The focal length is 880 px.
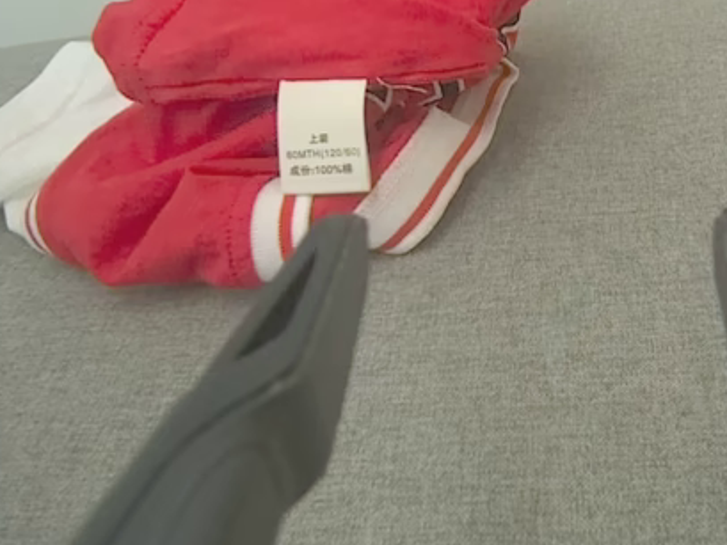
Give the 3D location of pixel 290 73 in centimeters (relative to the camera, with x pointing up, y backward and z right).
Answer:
(5.7, -25.8, -2.0)

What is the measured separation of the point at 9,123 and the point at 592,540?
0.270m

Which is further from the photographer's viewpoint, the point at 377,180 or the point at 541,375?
the point at 377,180

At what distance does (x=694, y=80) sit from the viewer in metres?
0.307

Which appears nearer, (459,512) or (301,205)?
(459,512)

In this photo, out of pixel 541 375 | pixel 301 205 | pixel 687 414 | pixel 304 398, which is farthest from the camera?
pixel 301 205

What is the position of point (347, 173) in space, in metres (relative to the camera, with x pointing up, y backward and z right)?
(0.028, -0.254, -0.004)

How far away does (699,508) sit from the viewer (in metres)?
0.184

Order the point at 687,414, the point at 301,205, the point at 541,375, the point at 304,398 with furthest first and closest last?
the point at 301,205, the point at 541,375, the point at 687,414, the point at 304,398

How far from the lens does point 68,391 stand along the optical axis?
0.895 feet

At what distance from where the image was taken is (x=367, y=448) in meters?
0.224

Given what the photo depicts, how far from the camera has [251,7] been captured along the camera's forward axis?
0.264m

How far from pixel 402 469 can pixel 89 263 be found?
0.397 ft

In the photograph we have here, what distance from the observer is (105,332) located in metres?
0.287

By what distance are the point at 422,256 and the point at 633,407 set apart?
88 mm

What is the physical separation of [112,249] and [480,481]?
136 millimetres

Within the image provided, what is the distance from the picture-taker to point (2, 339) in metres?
0.300

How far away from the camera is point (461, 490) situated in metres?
0.206

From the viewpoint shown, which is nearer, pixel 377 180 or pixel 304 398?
pixel 304 398

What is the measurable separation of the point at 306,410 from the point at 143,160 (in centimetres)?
21.4

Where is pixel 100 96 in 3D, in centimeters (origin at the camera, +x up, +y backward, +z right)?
(6.7, -35.4, -9.6)

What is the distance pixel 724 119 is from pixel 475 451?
153 mm

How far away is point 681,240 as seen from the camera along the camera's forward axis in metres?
0.242
